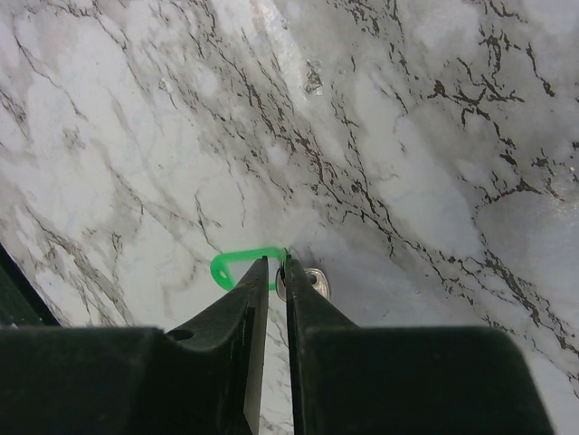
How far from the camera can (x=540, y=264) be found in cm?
12.1

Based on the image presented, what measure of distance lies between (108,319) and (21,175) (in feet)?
0.359

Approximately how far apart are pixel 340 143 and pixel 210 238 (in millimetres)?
84

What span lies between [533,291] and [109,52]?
200 mm

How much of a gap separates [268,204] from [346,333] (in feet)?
0.409

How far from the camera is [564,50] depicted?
97mm

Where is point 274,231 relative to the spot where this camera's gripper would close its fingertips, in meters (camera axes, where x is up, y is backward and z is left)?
(0.014, -0.011, 0.002)

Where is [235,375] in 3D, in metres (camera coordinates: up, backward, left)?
(-0.031, -0.071, 0.011)

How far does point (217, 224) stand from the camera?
0.172 metres

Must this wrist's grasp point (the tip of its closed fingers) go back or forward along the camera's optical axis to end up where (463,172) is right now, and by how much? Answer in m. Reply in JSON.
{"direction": "back", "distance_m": 0.029}

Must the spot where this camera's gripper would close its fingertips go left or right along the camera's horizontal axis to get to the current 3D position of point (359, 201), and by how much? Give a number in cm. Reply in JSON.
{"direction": "right", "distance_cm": 3.2}

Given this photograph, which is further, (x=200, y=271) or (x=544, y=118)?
(x=200, y=271)

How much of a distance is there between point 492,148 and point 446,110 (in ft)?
0.063

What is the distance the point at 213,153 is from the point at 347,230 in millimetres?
68

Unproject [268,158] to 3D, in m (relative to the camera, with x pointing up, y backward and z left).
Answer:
(0.025, -0.148, 0.010)

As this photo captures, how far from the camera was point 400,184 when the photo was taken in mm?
130

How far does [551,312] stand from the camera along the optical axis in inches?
4.93

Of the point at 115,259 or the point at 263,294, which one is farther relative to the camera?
the point at 115,259

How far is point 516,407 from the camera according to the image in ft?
0.096

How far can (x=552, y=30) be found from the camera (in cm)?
9.7

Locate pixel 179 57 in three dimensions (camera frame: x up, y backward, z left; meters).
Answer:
(0.067, -0.146, 0.046)

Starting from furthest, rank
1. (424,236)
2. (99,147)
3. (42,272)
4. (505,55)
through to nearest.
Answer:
(42,272) > (99,147) > (424,236) > (505,55)

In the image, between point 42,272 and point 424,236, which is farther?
point 42,272

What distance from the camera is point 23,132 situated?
0.206 meters

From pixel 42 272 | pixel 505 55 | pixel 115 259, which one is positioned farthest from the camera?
pixel 42 272

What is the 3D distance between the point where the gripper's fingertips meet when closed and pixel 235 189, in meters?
0.040

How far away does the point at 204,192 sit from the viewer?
0.168m
